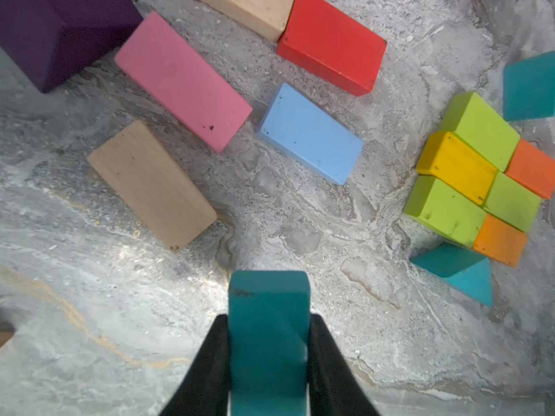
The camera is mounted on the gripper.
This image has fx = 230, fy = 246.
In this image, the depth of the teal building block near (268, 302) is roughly 8.8 centimetres.
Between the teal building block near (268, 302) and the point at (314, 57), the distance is 11.9 centimetres.
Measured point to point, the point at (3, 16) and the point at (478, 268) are 28.4 centimetres apart.
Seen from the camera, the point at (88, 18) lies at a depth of 9.0 centimetres.
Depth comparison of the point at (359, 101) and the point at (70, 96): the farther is the point at (359, 101).
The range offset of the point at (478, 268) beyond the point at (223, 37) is 4.5 centimetres.
